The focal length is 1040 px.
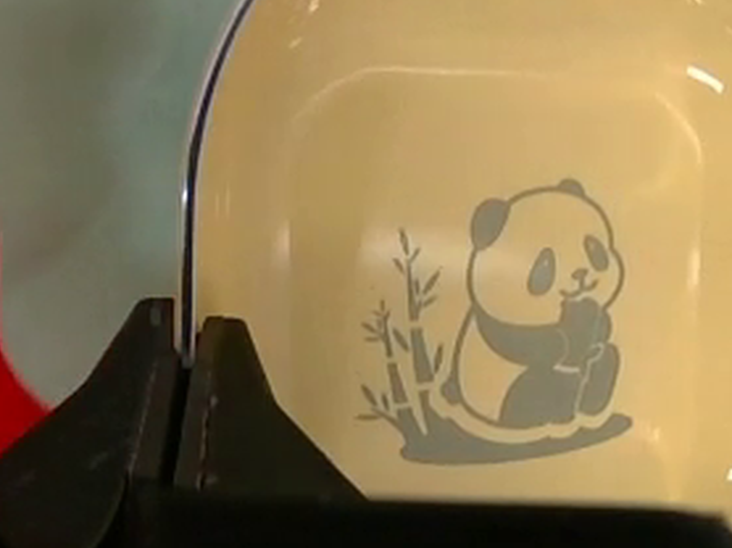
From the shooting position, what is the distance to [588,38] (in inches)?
7.21

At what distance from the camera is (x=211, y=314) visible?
0.146 meters

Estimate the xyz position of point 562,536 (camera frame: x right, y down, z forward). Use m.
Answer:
(0.006, 0.009, 0.036)

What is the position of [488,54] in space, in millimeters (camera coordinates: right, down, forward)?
(20, -37, 178)

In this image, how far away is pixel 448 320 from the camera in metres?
0.179

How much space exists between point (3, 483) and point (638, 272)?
0.138m

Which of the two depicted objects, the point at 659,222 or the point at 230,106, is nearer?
the point at 230,106

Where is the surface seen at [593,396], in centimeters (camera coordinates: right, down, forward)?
(4.0, 2.2, 19.2)

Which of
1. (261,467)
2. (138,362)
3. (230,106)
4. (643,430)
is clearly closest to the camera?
(261,467)

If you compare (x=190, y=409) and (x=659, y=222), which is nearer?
(x=190, y=409)

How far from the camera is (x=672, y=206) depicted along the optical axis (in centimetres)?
19.5

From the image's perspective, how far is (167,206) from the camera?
10.28 inches

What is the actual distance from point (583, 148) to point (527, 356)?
0.124 feet

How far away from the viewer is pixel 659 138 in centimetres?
19.3

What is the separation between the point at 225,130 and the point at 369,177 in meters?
0.030

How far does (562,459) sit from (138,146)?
0.129 meters

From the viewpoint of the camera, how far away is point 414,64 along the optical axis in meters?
0.173

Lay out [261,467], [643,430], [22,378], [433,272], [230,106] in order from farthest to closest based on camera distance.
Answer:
[22,378], [643,430], [433,272], [230,106], [261,467]

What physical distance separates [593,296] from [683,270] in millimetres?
20

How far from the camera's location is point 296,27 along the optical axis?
159 mm

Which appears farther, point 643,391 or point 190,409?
point 643,391

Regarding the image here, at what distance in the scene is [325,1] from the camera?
16.0cm

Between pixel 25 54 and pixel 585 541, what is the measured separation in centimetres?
22.2
